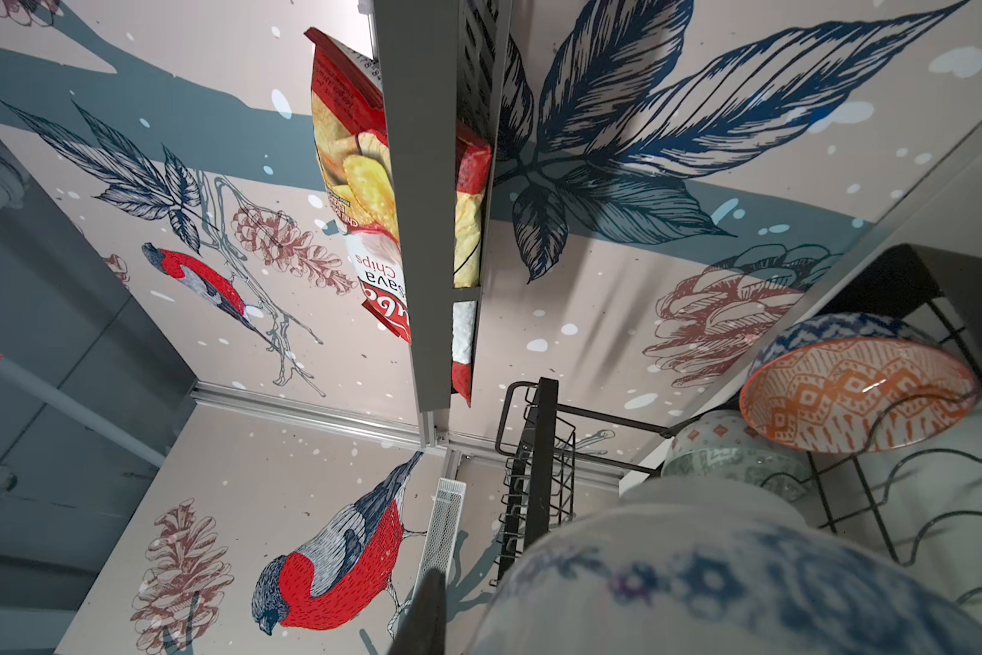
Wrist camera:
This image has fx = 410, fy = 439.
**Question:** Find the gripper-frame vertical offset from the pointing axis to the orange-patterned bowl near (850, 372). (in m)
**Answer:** down: 0.059

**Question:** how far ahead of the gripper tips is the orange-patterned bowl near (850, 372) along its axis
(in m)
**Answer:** 0.200

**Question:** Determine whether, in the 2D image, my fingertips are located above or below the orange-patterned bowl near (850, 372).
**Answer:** below

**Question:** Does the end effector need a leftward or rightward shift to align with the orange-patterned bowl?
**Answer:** right

